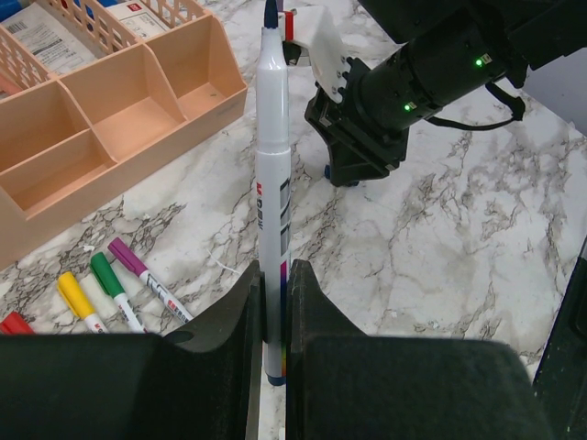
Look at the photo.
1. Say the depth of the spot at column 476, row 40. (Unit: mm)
It's about 224mm away.
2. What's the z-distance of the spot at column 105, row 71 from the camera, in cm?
That's 30.6cm.
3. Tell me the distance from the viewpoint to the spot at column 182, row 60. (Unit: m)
I'd say 0.370m.
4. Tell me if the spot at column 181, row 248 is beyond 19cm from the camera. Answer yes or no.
Yes
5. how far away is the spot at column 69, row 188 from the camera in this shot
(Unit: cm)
I'd say 31.9cm.
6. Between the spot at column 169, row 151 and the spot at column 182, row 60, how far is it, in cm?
10.0cm or so.
